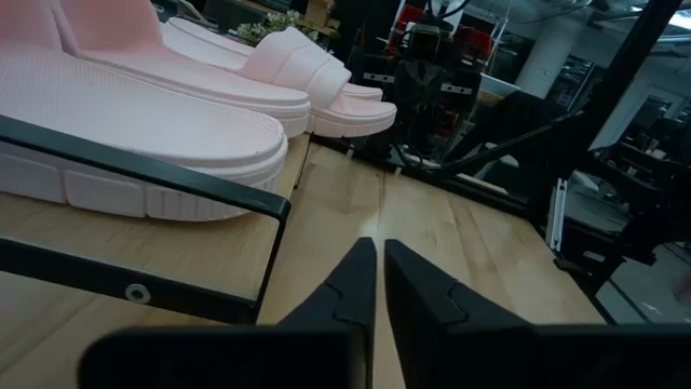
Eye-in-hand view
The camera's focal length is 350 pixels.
how far left or right do the fingers have to go to be in line with the slides at pixel (x=162, y=119)
A rough figure will do. Reply in plain English. -> Measured left/right from the fingertips, the slides at pixel (x=162, y=119) sits 4 inches to the left.
